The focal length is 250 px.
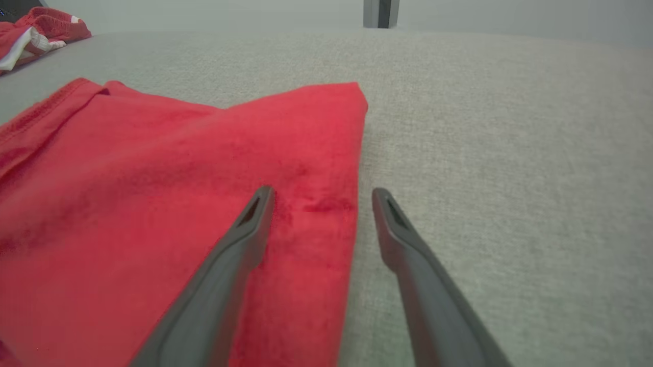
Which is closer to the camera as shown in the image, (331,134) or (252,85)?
(331,134)

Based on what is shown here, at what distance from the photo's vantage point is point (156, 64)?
0.870 feet

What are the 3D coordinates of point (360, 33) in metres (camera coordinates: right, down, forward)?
(0.039, -0.168, 0.282)

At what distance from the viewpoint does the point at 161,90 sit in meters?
0.219

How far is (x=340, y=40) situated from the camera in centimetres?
26.9

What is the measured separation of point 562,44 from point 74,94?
0.417 m

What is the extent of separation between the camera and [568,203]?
0.119 metres

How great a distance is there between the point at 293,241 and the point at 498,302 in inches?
3.33

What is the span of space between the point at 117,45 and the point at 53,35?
0.176 metres

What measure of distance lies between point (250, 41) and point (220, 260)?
0.290 meters

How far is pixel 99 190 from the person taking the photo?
0.366 ft

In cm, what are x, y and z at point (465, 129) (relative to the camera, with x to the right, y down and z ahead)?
(8.6, -3.2, 15.5)

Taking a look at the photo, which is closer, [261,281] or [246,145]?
[261,281]

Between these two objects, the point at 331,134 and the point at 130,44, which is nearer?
the point at 331,134

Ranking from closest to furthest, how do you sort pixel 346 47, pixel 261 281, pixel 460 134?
pixel 261 281 → pixel 460 134 → pixel 346 47

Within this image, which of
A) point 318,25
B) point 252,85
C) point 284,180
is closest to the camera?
point 284,180

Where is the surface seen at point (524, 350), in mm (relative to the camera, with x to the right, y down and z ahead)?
(72, 62, 87)

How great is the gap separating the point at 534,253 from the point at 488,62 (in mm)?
179

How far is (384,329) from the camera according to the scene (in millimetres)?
95

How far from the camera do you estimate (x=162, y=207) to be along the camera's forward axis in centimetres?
11.2

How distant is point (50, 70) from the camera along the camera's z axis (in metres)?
0.303

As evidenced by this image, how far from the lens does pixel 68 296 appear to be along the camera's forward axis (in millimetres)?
93

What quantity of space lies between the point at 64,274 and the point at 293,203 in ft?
0.323
